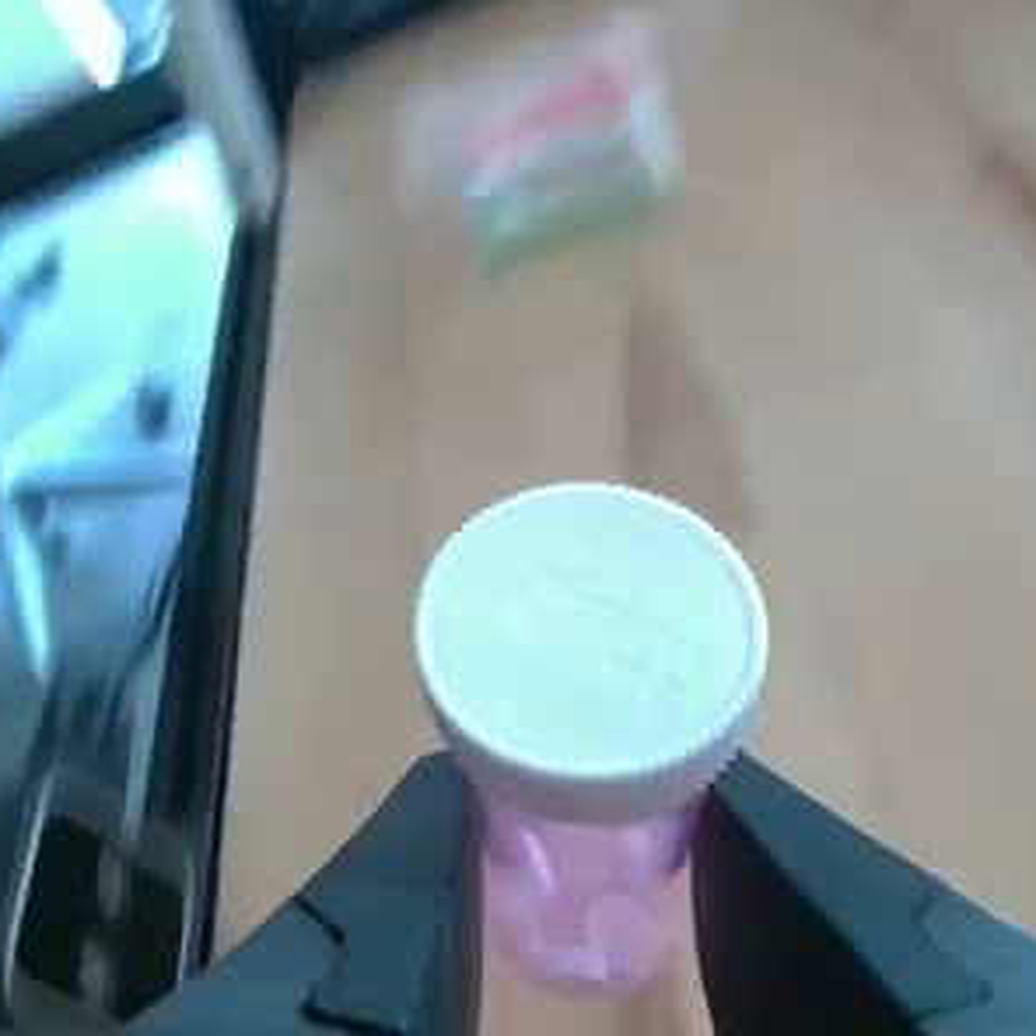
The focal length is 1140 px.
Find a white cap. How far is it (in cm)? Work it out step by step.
Position in the image: (589, 603)
Endpoints: (418, 652), (764, 652)
Size in the image = 764 - 418 = 346 px
True size ≈ 2.5 cm
Distance = focal length * true size / size in the image = 1140 * 2.5 / 346 = 8.2 cm
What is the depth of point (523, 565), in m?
0.087
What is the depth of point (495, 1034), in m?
0.196
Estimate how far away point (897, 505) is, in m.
0.236
